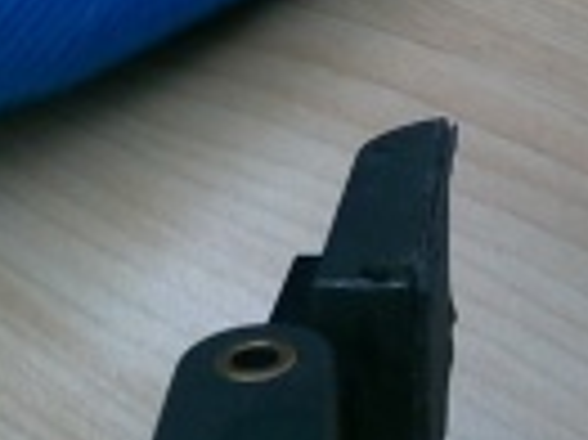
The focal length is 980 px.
nearest to cam (the point at (316, 428)|the point at (78, 132)): The point at (316, 428).
distance the point at (487, 150) to the point at (78, 132): 0.080m.
closer: the point at (500, 96) or the point at (563, 392): The point at (563, 392).
estimated 3D distance, the point at (316, 428) to the point at (163, 262): 0.121m.
distance camera to the point at (163, 262): 0.183m.
